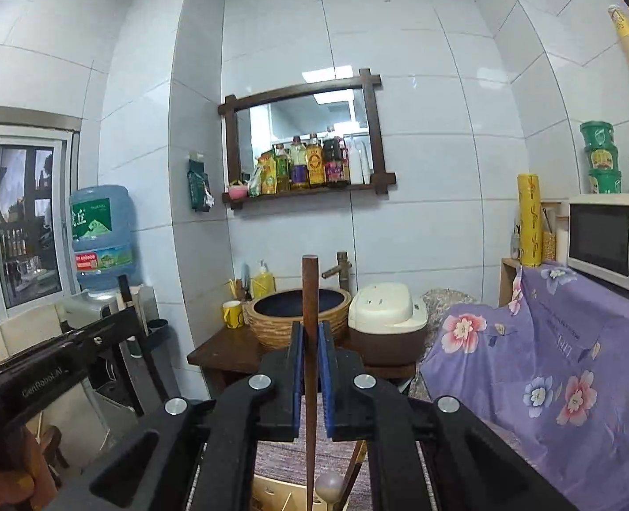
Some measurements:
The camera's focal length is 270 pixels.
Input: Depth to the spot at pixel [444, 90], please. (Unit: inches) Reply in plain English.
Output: The distance between the lens and the spot at pixel [444, 90] is 38.4 inches.
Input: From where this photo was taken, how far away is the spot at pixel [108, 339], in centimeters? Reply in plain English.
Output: The distance from the camera to the spot at pixel [108, 339] is 12.2 centimeters.
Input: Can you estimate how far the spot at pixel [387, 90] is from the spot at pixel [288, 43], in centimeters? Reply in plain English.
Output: The distance from the spot at pixel [288, 43] to the spot at pixel [387, 90] is 57.5 centimeters.
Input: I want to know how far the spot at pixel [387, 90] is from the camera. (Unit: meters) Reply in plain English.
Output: From the lens, the spot at pixel [387, 90] is about 1.035 meters away.
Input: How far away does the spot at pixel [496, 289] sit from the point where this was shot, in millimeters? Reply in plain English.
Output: In this image, the depth of the spot at pixel [496, 289] is roughly 1067 millimeters.
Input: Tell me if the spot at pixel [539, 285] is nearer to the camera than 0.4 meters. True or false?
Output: False.
